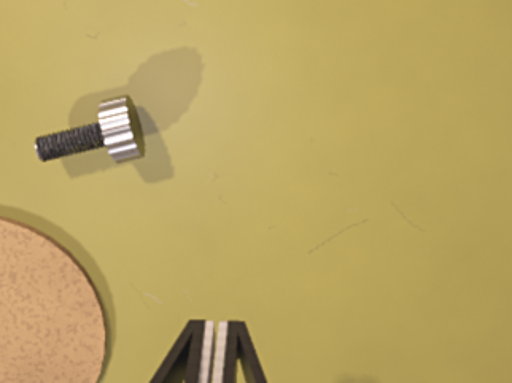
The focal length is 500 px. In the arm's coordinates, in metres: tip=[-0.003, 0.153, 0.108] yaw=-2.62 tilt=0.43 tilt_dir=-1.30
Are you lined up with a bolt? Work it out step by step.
Bolt: pixel (115, 132)
Spot straight below the gripper: (214, 202)
Offset right in the image ≈ -0.034 m
Offset up in the image ≈ 0.032 m
Image right, in the arm's axes = (cos(yaw), sin(yaw)) = (cos(-2.62), sin(-2.62)) = (-0.867, -0.498)
Image up, in the arm's axes = (-sin(yaw), cos(yaw)) = (0.498, -0.867)
Move = offset right × image right + offset up × image up = -0.034 × (-0.867, -0.498) + 0.032 × (0.498, -0.867) = (0.045, -0.011) m
Goal = tip + move = (-0.003, 0.153) + (0.045, -0.011) = (0.042, 0.142) m
Length of the move = √(0.045² + (-0.011)²) = 0.046 m
Lined up (within 0.02 m)? 0.046 ≥ 0.02, so no
